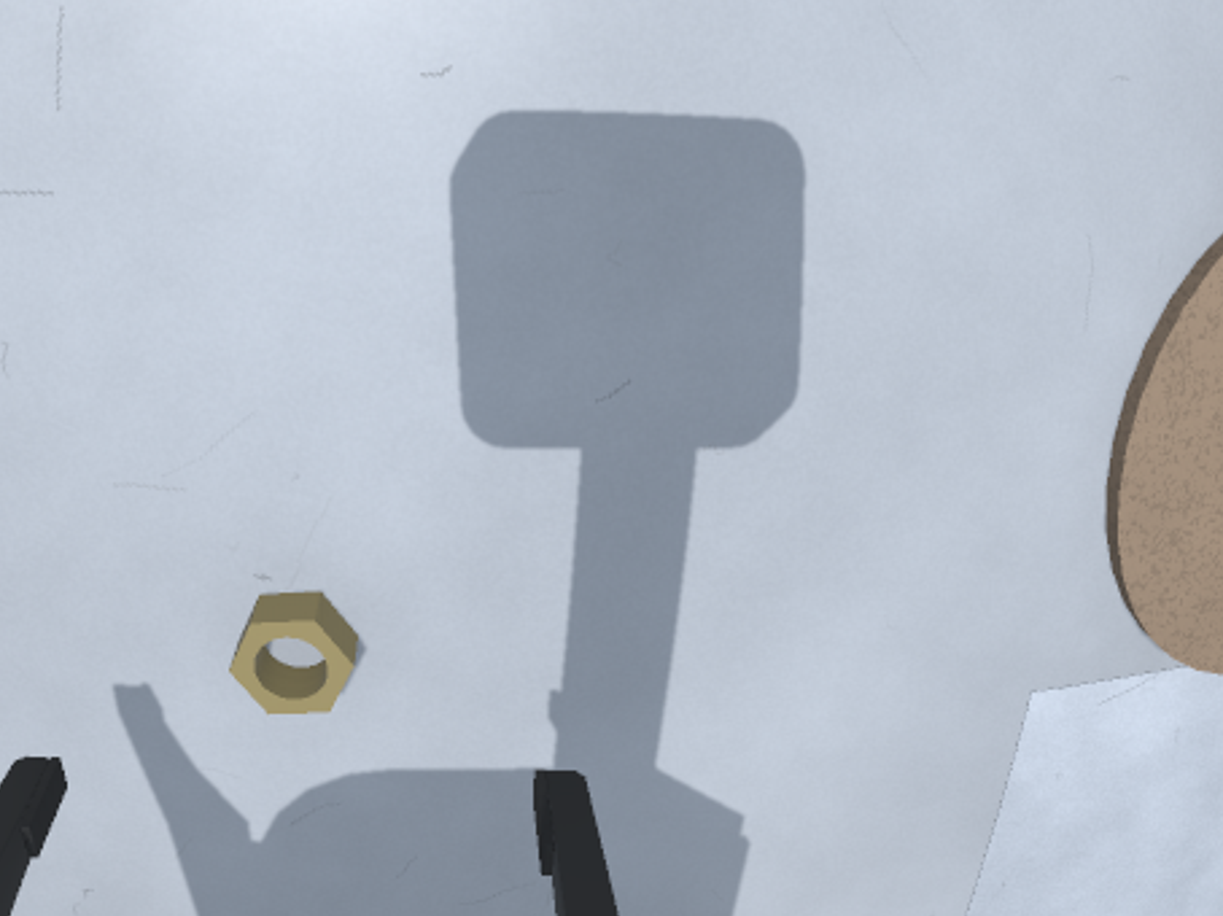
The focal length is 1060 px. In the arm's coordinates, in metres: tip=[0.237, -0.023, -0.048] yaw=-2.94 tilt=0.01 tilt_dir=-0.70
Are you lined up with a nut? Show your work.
Nut: pixel (292, 680)
Going straight down, the gripper lands at: (317, 650)
Offset right in the image ~ -0.004 m
Offset up in the image ~ -0.003 m
Image right, in the arm's axes = (cos(yaw), sin(yaw)) = (cos(-2.94), sin(-2.94)) = (-0.980, -0.200)
Image up, in the arm's axes = (-sin(yaw), cos(yaw)) = (0.200, -0.980)
Move = offset right * image right + offset up * image up = -0.004 * (-0.980, -0.200) + (-0.003) * (0.200, -0.980) = (0.003, 0.004) m
Target = tip + move = (0.237, -0.023) + (0.003, 0.004) = (0.240, -0.019) m
Length of the move = sqrt(0.003**2 + 0.004**2) = 0.005 m
Lined up (within 0.02 m)? 0.005 < 0.02, so yes
